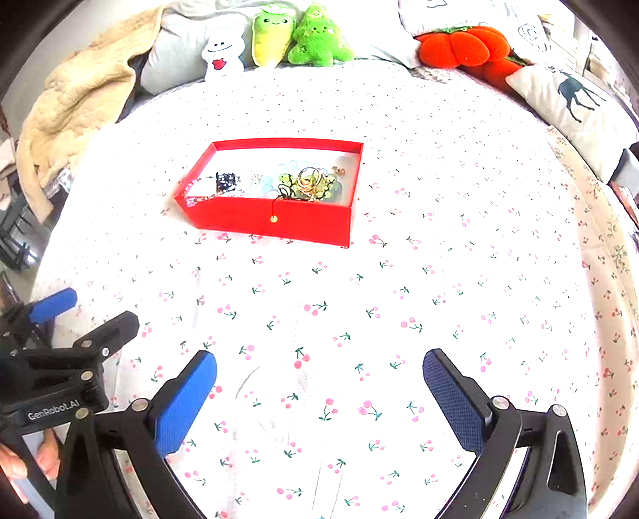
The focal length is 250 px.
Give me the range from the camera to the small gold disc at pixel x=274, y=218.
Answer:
20.3 centimetres
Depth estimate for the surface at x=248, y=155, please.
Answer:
24.3 centimetres
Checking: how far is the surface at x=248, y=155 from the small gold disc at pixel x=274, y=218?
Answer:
10.6 centimetres
